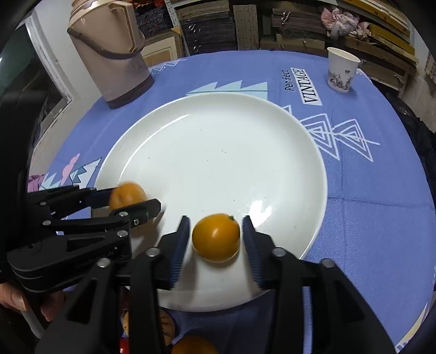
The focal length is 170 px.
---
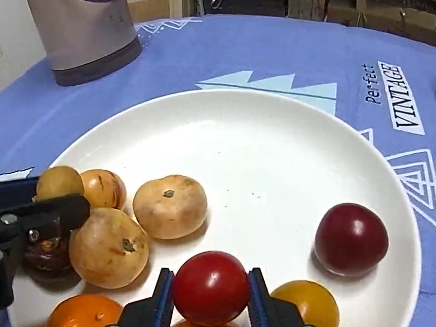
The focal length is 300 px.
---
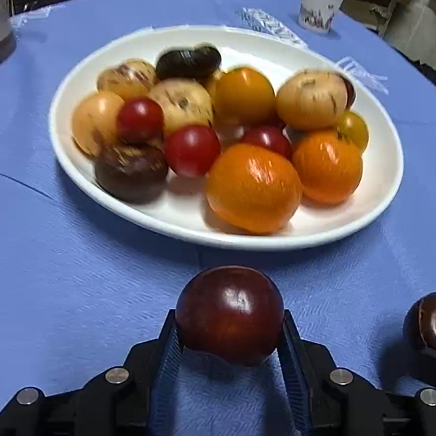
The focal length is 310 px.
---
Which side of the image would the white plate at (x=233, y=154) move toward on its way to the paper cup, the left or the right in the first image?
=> Right
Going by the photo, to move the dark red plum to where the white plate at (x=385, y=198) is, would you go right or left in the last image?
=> Right
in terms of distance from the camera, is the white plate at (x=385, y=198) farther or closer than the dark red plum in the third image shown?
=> Farther
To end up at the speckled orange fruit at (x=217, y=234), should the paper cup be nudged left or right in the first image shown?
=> Left
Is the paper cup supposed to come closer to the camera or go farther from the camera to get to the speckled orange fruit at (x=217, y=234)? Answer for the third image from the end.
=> Closer
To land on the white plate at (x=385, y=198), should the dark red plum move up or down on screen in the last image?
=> Up
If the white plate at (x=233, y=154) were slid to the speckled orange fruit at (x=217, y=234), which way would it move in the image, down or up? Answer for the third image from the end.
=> Down
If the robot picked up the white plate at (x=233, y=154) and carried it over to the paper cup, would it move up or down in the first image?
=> Up
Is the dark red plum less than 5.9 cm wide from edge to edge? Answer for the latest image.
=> Yes
